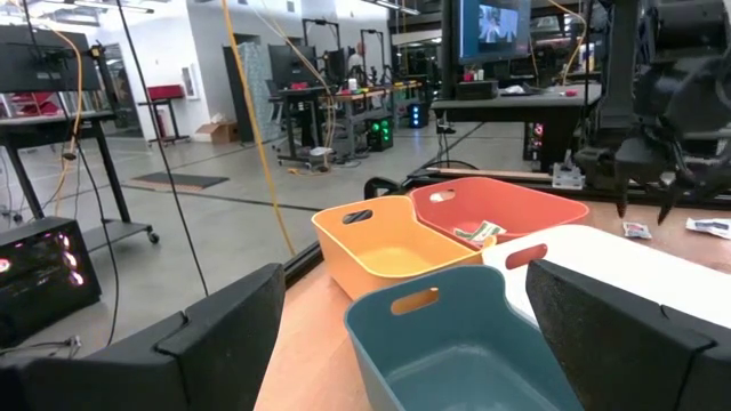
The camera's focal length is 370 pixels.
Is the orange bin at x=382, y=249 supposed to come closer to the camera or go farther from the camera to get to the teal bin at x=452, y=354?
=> closer
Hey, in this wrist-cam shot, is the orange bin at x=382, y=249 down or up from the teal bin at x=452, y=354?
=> up
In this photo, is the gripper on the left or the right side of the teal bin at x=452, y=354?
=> left
